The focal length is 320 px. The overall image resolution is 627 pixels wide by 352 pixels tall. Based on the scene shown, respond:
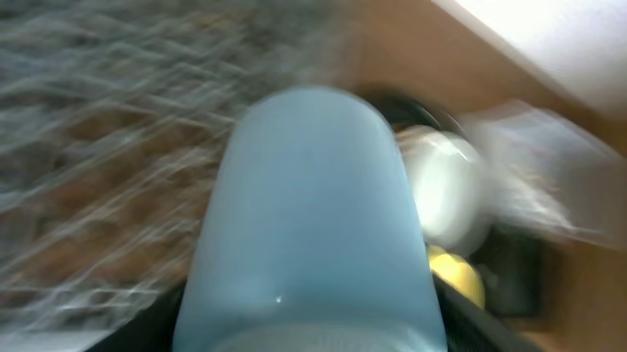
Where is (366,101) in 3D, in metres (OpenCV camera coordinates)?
(0.076, -0.110, 0.461)

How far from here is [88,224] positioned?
266 millimetres

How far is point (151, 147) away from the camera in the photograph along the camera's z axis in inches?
11.73

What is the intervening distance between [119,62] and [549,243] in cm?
85.1

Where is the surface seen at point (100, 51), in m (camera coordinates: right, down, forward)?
(-0.189, -0.111, 0.277)

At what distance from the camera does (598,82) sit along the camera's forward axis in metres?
0.770

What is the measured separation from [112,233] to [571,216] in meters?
0.849

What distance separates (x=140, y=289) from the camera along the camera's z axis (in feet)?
0.929

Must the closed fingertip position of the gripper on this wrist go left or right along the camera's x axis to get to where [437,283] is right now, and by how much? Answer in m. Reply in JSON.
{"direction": "right", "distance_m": 0.033}

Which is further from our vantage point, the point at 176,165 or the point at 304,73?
the point at 304,73

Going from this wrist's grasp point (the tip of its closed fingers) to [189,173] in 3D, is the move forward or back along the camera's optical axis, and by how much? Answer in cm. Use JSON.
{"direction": "forward", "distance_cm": 22.1}

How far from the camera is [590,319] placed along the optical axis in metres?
0.730

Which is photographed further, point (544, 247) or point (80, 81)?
point (544, 247)

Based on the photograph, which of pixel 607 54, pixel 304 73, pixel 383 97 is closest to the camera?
pixel 304 73

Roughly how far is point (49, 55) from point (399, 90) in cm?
42.7

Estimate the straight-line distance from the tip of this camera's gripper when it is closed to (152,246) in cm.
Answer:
24.9

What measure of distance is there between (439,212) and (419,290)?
1.610 ft

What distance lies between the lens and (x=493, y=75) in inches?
25.79

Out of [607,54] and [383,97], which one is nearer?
[383,97]

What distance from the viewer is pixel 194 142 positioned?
0.319 meters

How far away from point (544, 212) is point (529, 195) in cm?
6.4

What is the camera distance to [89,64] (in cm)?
27.3

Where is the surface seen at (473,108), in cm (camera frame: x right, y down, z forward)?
(30.8, -13.3, 61.1)

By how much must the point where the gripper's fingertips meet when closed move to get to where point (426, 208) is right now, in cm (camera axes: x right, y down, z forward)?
(18.2, 1.8, 41.7)

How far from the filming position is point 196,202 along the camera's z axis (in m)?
0.319

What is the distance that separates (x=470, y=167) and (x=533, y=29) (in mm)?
318

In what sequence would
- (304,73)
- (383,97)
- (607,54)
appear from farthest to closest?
(607,54) → (383,97) → (304,73)
